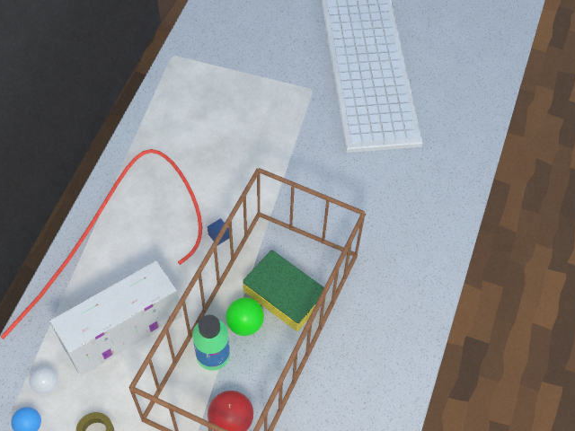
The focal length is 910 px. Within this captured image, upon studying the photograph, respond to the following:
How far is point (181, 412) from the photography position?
45.69 inches

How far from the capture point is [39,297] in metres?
1.381

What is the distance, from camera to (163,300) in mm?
1296

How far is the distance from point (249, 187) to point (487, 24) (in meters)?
0.637

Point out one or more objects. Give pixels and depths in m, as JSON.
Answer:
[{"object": "ball", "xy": [26, 419], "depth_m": 1.254}, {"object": "box", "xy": [117, 318], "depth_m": 1.272}]

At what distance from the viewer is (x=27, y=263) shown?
211.2 cm

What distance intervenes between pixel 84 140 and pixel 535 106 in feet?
3.804

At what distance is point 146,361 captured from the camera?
119.4 centimetres

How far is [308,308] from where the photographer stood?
134.7 centimetres

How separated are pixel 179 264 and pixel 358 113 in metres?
0.406

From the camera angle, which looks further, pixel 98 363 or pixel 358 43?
pixel 358 43

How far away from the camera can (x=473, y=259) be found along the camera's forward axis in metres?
2.141

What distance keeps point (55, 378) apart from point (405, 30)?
34.47 inches

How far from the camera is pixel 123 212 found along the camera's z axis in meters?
1.465

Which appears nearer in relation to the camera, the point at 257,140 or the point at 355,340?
the point at 355,340

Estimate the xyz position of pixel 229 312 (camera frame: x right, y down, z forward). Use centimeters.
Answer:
(-8.5, 14.2, 133.1)

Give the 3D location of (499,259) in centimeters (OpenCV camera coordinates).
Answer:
(50.2, 10.4, 214.4)
